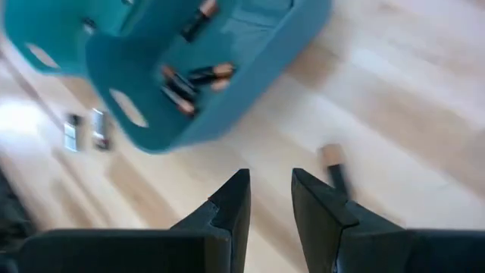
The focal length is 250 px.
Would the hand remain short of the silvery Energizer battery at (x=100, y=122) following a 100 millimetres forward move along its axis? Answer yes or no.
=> yes
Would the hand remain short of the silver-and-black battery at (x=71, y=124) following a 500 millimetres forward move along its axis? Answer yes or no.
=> no
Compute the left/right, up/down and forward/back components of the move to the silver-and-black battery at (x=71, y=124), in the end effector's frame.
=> 238 millimetres left, 40 millimetres down and 212 millimetres forward
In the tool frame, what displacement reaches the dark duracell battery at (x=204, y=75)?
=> 49 millimetres left, 29 millimetres up and 153 millimetres forward
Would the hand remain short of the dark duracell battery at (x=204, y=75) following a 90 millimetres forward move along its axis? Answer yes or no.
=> yes
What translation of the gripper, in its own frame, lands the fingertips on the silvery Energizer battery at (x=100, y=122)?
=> 188 millimetres left, 32 millimetres down and 194 millimetres forward
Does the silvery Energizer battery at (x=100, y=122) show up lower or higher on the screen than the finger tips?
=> higher
